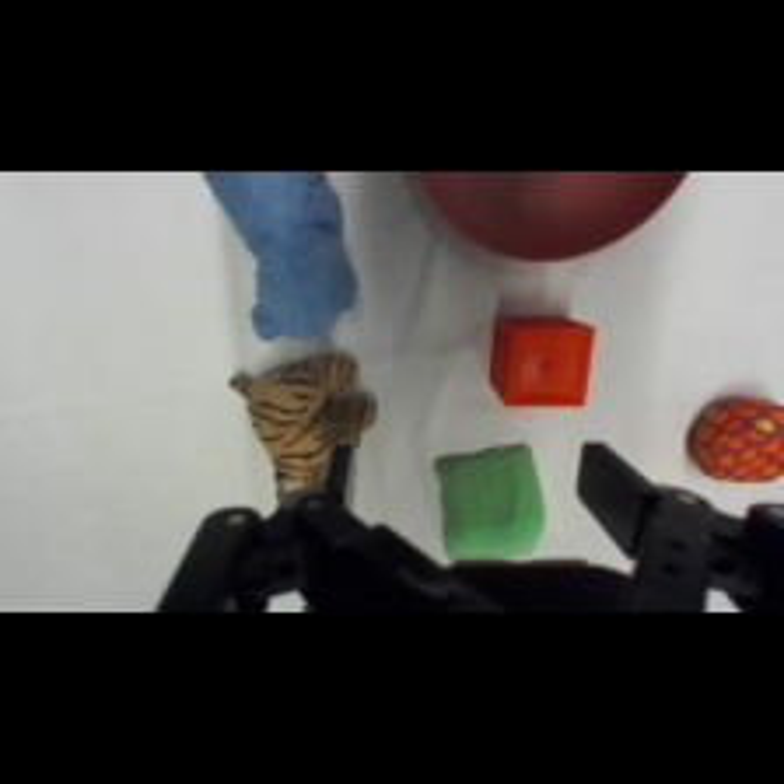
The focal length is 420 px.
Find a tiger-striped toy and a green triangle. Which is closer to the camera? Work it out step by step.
Tiger-striped toy: pixel (306, 418), depth: about 29.7 cm
Green triangle: pixel (488, 502), depth: about 33.8 cm
Comparison: 29.7 < 33.8
Closer: tiger-striped toy
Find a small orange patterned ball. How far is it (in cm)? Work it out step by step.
Pixel: (740, 439)
Endpoints: (735, 397), (735, 481)
Span in pixels = 481 - 397 = 84 px
Real span: about 6.5 cm
Distance = focal length * real span / span in pixels = 420 * 6.5 / 84 = 32.5 cm
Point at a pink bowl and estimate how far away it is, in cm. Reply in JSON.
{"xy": [547, 208], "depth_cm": 30.1}
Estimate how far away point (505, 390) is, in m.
0.297
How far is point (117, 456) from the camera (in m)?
0.373
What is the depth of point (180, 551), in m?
0.404
